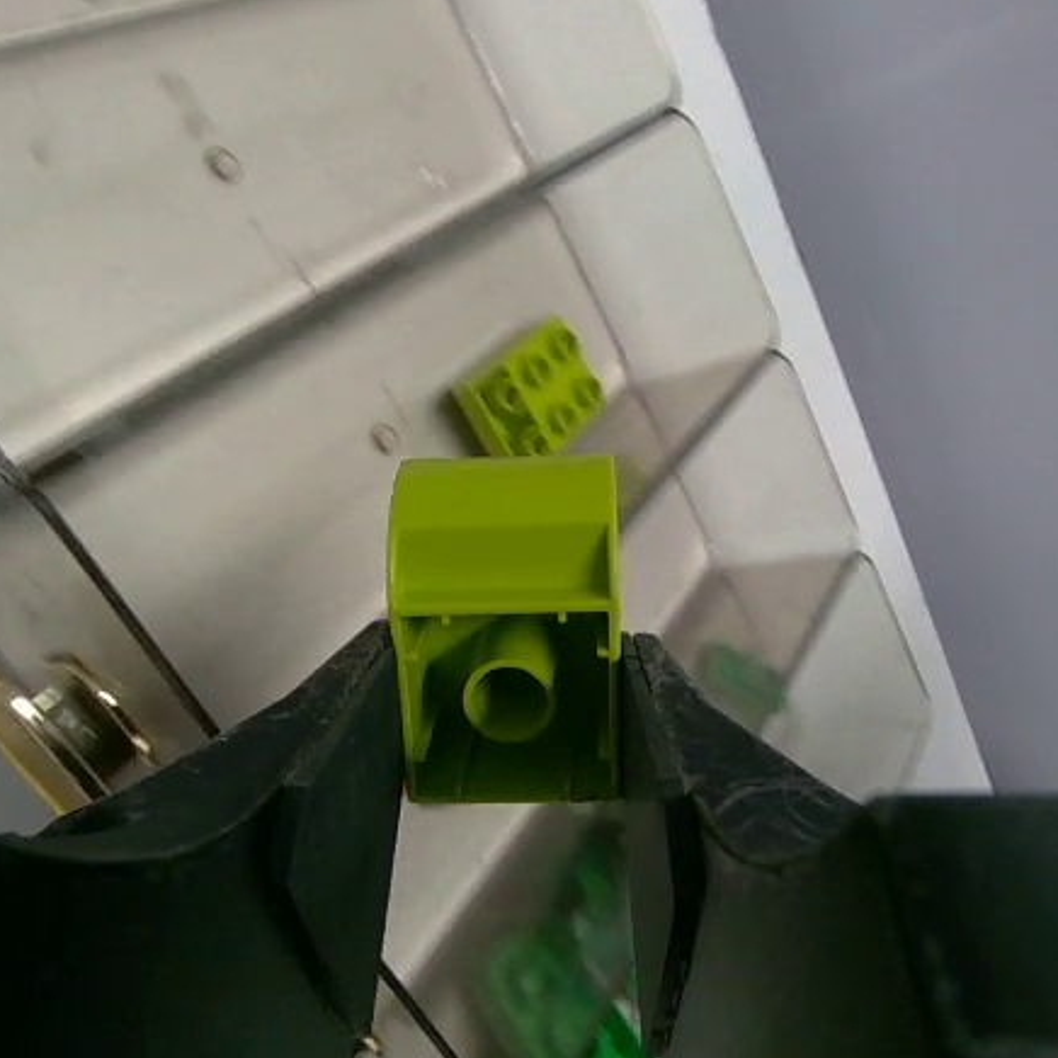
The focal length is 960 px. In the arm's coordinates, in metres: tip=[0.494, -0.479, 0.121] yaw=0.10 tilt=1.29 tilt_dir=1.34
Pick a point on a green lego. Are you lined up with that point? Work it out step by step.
Green lego: pixel (505, 595)
Where the gripper would land, going straight down: (515, 650)
Offset right in the picture ~ -0.015 m
Offset up in the picture ~ 0.004 m
Picture right, in the arm's axes = (cos(yaw), sin(yaw)) = (cos(0.10), sin(0.10)) = (0.995, 0.100)
Picture up, in the arm's axes = (-sin(yaw), cos(yaw)) = (-0.100, 0.995)
Move = offset right * picture right + offset up * picture up = -0.015 * (0.995, 0.100) + 0.004 * (-0.100, 0.995) = (-0.015, 0.002) m
New position = tip + move = (0.494, -0.479) + (-0.015, 0.002) = (0.479, -0.477) m
Distance to move = sqrt((-0.015)**2 + 0.002**2) = 0.015 m
Lined up (within 0.02 m)? 0.015 < 0.02, so yes
